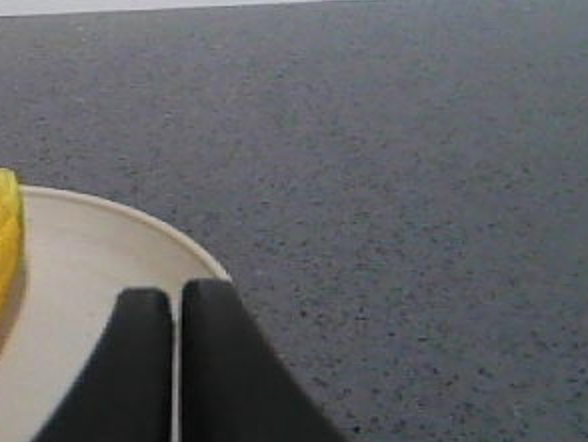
camera to the cream plate located at <137, 245> distance pls
[centimeters] Answer in a sentence. -> Along the camera's viewing axis, the cream plate located at <137, 245> is 31.4 centimetres out.
Need to know the nearer one: point <323, 307> or point <453, 421>. Answer in a sentence. -> Looking at point <323, 307> and point <453, 421>, what sits nearer the lens is point <453, 421>.
Find how much deeper point <21, 327> is than point <265, 403> in this image. [centimeters] Answer in a sentence. -> From the camera, point <21, 327> is more distant than point <265, 403> by 20.4 centimetres.
